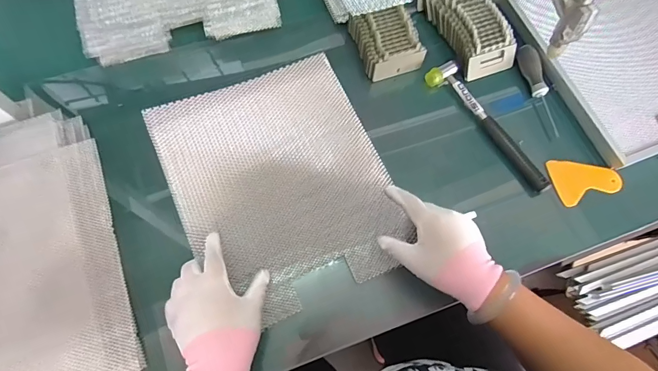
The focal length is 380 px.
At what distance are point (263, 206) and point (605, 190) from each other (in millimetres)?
494

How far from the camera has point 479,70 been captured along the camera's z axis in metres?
0.603

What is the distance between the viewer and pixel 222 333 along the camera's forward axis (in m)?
0.401

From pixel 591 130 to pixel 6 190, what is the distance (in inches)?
32.12

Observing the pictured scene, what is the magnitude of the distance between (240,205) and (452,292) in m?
0.283

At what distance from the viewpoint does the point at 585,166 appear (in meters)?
0.560

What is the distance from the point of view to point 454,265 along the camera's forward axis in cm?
43.2

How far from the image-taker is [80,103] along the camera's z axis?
2.553 ft

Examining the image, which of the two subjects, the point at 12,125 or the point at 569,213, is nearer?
the point at 12,125

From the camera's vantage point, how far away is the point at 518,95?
634 mm

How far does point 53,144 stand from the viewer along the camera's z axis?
1.644 feet

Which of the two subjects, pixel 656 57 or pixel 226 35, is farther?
pixel 656 57

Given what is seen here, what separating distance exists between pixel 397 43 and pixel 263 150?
26.0 cm

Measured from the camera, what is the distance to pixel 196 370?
38.7cm

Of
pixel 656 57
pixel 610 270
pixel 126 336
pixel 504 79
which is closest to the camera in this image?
pixel 126 336

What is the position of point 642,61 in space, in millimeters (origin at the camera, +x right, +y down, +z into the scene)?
(622, -246, 762)

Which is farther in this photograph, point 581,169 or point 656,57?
point 656,57

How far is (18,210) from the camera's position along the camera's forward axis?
1.581ft

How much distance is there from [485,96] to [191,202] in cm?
52.7

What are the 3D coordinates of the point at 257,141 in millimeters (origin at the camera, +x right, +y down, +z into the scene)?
(-100, -61, 536)

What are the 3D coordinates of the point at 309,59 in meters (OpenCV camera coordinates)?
(-0.030, -0.188, 0.576)

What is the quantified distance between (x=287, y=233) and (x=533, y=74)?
46.2 centimetres

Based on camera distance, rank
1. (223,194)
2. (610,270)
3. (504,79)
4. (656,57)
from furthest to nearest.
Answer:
1. (610,270)
2. (656,57)
3. (504,79)
4. (223,194)
